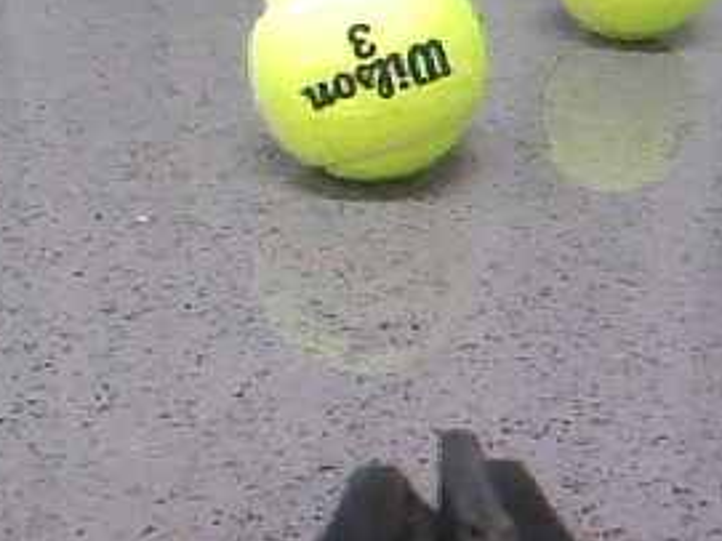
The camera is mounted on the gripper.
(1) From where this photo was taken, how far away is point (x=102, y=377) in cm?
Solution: ~29.5 cm.
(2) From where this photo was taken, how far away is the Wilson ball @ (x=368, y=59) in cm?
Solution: ~36.4 cm.
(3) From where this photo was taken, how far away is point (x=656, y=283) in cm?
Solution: ~33.8 cm.
